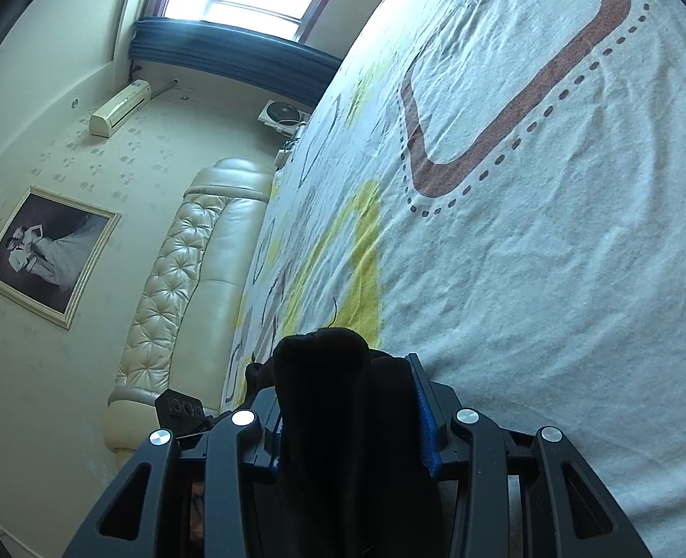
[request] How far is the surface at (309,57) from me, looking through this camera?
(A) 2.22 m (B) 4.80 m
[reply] (A)
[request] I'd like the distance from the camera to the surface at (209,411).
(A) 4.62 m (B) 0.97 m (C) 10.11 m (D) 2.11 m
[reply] (B)
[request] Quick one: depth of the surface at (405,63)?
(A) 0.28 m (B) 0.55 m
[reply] (A)
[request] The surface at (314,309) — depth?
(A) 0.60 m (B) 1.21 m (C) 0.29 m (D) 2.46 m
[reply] (C)
